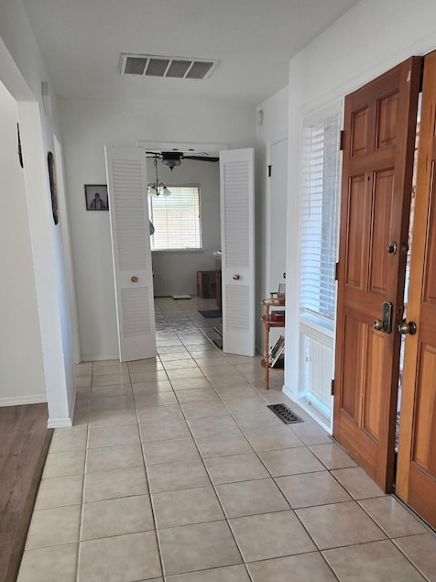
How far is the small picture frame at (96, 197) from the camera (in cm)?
524.6
